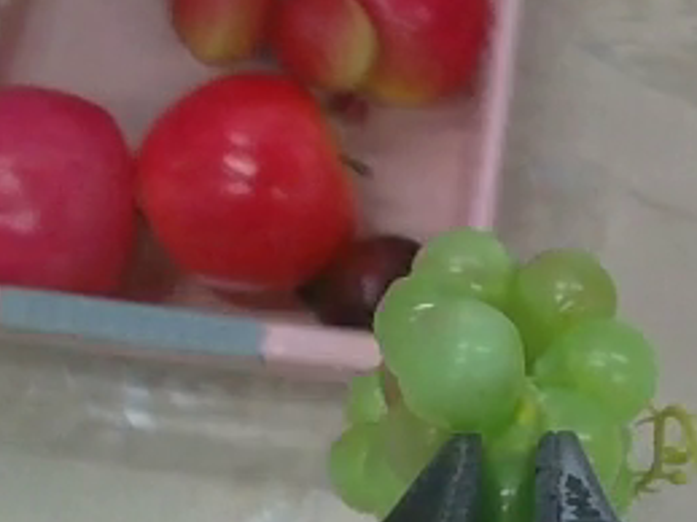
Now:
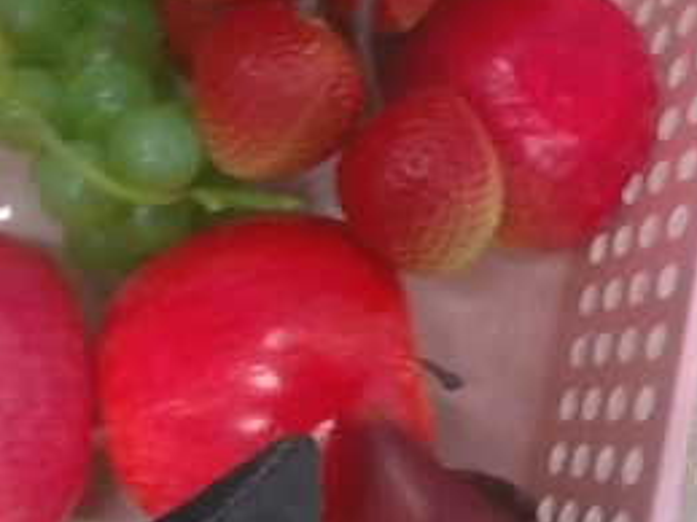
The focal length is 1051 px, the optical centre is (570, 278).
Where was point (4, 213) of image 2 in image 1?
hidden
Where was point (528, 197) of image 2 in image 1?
[402, 52]
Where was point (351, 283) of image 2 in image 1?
[280, 93]
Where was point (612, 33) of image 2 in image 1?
out of view
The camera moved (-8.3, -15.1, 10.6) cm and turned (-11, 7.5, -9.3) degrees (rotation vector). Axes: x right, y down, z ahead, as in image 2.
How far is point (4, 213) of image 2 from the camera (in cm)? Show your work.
Match in image 1: hidden, so can't triangulate
Depth by eye ~ 26.5 cm
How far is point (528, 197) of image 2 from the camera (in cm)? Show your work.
Match in image 1: (402, 52)
Lens distortion: small
With the camera's turn undone = (402, 52) rotated by (11, -7.5, 9.3) degrees = (301, -220)
Parallax in y = -220 - 197 = -417 px
Pixels from centre = -220 - 278 = -498 px
Depth = (focal length * move down - pixels from centre * move ahead) / parallax = (1051 * (-15.1) - (-498) * 10.6) / (-417) = (-15870.1 - (-5278.8)) / (-417) = -10591.3 / (-417) = 25.4 cm
